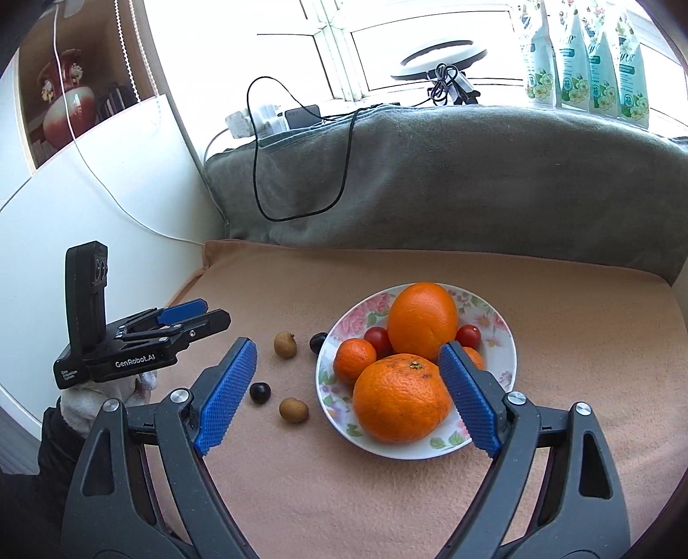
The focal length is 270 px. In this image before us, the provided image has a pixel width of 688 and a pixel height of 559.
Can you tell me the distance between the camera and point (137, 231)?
366 millimetres

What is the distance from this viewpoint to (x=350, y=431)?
179mm

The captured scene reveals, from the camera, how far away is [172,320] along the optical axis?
236 millimetres

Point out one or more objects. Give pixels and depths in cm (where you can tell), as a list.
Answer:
- white wall (108, 214)
- flowered plate (495, 345): 20.1 cm
- ring light (443, 51)

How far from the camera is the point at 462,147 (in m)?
0.224

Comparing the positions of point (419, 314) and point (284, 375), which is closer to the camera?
point (419, 314)

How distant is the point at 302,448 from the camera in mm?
197

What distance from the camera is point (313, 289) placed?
365 millimetres

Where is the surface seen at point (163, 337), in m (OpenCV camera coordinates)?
(-0.137, 0.049, 0.159)

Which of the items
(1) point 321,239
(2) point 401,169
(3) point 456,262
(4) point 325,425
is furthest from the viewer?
(1) point 321,239

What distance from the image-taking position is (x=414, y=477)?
15.3cm

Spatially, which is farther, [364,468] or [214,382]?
[364,468]

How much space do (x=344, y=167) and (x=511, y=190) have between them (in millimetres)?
198

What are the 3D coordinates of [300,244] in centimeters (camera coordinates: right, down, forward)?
(-7.3, -4.4, 42.0)

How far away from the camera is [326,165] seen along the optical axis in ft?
1.035

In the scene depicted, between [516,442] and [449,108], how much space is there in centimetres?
28.4

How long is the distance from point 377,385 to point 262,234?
0.404 metres

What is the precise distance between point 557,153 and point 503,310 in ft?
0.576
